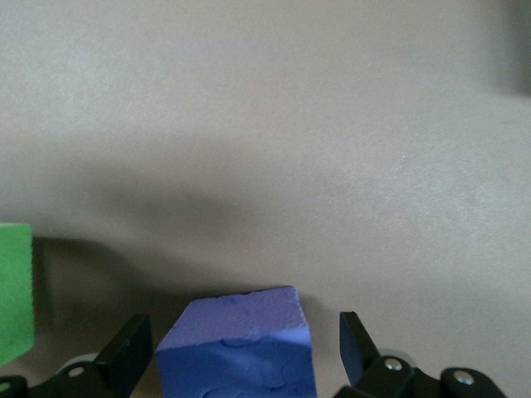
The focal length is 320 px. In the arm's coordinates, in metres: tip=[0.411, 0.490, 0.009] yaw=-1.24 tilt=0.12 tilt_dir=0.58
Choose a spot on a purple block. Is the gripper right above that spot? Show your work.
Purple block: at (241, 352)
Where the gripper would land: (246, 317)
Gap right in the picture ≈ 0.002 m
Gap up in the picture ≈ 0.003 m
Picture right, in the arm's axes = (cos(yaw), sin(yaw)) = (cos(-1.24), sin(-1.24)) = (0.325, -0.946)
Picture up, in the arm's axes = (-sin(yaw), cos(yaw)) = (0.946, 0.325)
Move = gap right * picture right + gap up * picture up = 0.002 * (0.325, -0.946) + 0.003 * (0.946, 0.325) = (0.003, -0.001) m
New position = tip + move = (0.411, 0.490) + (0.003, -0.001) = (0.414, 0.489) m
Distance to move = sqrt(0.003^2 + (-0.001)^2) = 0.003 m
Lined up (within 0.02 m)? 0.003 < 0.02, so yes
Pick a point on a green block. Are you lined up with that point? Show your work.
Green block: at (15, 299)
Where the gripper would land: (246, 317)
Gap right in the picture ≈ -0.107 m
Gap up in the picture ≈ 0.015 m
Picture right, in the arm's axes = (cos(yaw), sin(yaw)) = (cos(-1.24), sin(-1.24)) = (0.325, -0.946)
Picture up, in the arm's axes = (-sin(yaw), cos(yaw)) = (0.946, 0.325)
Move = gap right * picture right + gap up * picture up = -0.107 * (0.325, -0.946) + 0.015 * (0.946, 0.325) = (-0.021, 0.106) m
New position = tip + move = (0.411, 0.490) + (-0.021, 0.106) = (0.390, 0.596) m
Distance to move = sqrt((-0.021)^2 + 0.106^2) = 0.108 m
Lined up (within 0.02 m)? 0.108 >= 0.02, so no
